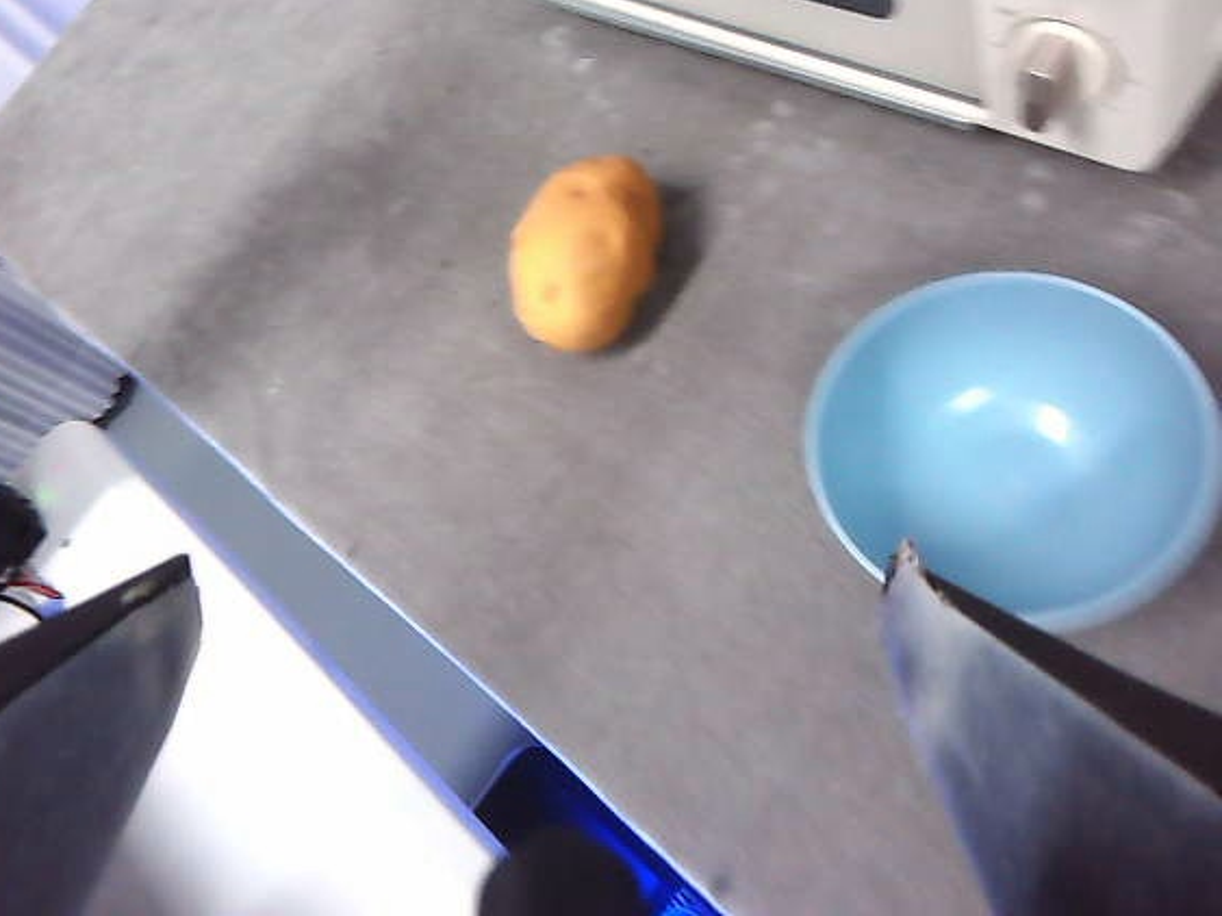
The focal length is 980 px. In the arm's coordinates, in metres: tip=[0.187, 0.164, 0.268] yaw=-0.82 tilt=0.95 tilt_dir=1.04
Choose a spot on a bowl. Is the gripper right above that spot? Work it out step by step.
Bowl: at (1010, 439)
Where the gripper would land: (809, 818)
Offset right in the picture ≈ 0.092 m
Offset up in the picture ≈ 0.126 m
Picture right, in the arm's axes = (cos(yaw), sin(yaw)) = (cos(-0.82), sin(-0.82)) = (0.682, -0.731)
Picture up, in the arm's axes = (-sin(yaw), cos(yaw)) = (0.731, 0.682)
Move = offset right · picture right + offset up · picture up = 0.092 · (0.682, -0.731) + 0.126 · (0.731, 0.682) = (0.155, 0.019) m
Goal = tip + move = (0.187, 0.164) + (0.155, 0.019) = (0.342, 0.183) m
Distance to move = √(0.155² + 0.019²) = 0.156 m
Lined up (within 0.02 m)? 0.156 ≥ 0.02, so no
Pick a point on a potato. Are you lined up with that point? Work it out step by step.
Potato: at (587, 255)
Where the gripper would land: (809, 818)
Offset right in the picture ≈ -0.058 m
Offset up in the picture ≈ 0.219 m
Picture right, in the arm's axes = (cos(yaw), sin(yaw)) = (cos(-0.82), sin(-0.82)) = (0.682, -0.731)
Picture up, in the arm's axes = (-sin(yaw), cos(yaw)) = (0.731, 0.682)
Move = offset right · picture right + offset up · picture up = -0.058 · (0.682, -0.731) + 0.219 · (0.731, 0.682) = (0.121, 0.192) m
Goal = tip + move = (0.187, 0.164) + (0.121, 0.192) = (0.308, 0.356) m
Distance to move = √(0.121² + 0.192²) = 0.227 m
Lined up (within 0.02 m)? 0.227 ≥ 0.02, so no
